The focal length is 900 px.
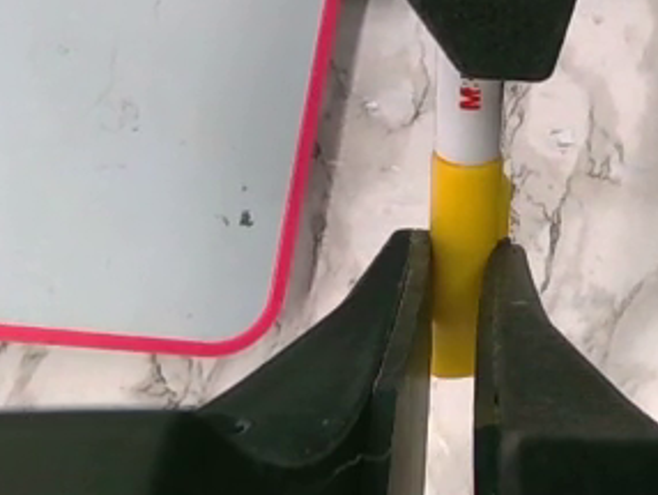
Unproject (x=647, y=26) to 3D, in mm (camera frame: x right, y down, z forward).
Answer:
(126, -88, 339)

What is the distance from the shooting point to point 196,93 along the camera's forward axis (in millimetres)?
339

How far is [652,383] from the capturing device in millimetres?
347

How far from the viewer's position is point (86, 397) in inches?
16.19

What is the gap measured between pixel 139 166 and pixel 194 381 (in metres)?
0.104

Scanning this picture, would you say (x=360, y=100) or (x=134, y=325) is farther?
(x=360, y=100)

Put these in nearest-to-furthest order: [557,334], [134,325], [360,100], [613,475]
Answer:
[613,475] → [557,334] → [134,325] → [360,100]

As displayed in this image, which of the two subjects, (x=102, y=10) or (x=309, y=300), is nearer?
(x=102, y=10)

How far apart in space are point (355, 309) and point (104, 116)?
242 mm

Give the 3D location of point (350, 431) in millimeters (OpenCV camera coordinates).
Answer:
(2, 17, 87)

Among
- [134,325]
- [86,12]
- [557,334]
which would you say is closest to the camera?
[557,334]

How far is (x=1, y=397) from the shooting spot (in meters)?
0.422

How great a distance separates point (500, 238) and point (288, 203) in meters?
0.219

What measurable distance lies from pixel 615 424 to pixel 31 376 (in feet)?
1.226

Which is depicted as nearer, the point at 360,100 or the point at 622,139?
the point at 622,139

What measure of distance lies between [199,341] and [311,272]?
5.5 centimetres

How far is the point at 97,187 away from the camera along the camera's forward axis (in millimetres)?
337

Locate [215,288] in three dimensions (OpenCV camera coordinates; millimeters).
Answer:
(-41, 15, 353)

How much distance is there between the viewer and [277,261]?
1.169 ft

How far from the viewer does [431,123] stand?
0.365 meters

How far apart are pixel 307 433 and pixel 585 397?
2.6 centimetres

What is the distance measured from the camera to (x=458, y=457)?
37.0 centimetres

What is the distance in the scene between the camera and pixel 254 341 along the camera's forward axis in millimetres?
361
